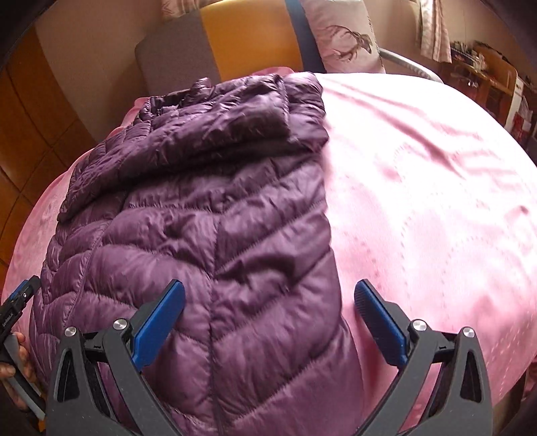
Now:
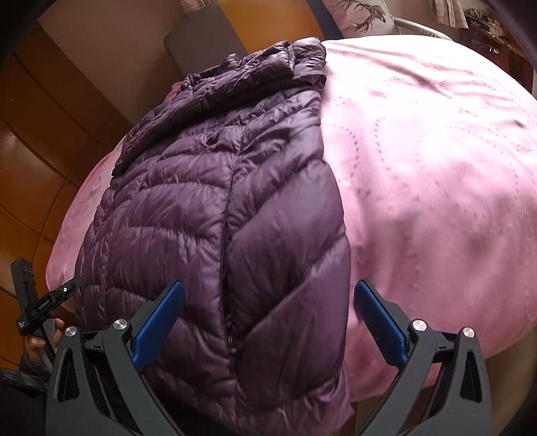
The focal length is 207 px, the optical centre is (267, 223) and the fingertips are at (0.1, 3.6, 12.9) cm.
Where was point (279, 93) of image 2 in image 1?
[268, 162]
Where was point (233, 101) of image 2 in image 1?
[200, 160]
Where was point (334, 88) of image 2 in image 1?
[336, 155]
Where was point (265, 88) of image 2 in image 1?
[248, 148]
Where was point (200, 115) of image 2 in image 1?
[157, 172]
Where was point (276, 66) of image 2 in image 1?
[267, 118]
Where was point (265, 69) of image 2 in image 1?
[251, 120]
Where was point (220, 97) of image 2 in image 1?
[184, 152]
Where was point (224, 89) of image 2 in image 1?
[189, 141]
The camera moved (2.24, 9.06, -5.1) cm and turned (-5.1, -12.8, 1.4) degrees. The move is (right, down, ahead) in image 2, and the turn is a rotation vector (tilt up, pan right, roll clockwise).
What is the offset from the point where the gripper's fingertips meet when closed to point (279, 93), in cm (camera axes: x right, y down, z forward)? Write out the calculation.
Same point in image 1: (268, 162)
Lens distortion: too large to triangulate
Depth ≈ 22.0 cm
Right of the camera ≈ 1.6 cm
Down from the camera ≈ -16.2 cm
Offset = (right, down, depth) - fingertips = (1.6, -16.2, 22.0) - (0.1, 3.6, 12.9) = (1.5, -19.8, 9.1) cm
Between the fingers? no
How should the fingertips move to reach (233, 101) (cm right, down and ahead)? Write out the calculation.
Same point in image 1: (200, 160)
Lens distortion: too large to triangulate
Depth ≈ 25.3 cm
Right of the camera ≈ -4.8 cm
Down from the camera ≈ -17.2 cm
Offset = (right, down, depth) - fingertips = (-4.8, -17.2, 25.3) - (0.1, 3.6, 12.9) = (-4.9, -20.8, 12.4) cm
Between the fingers? no
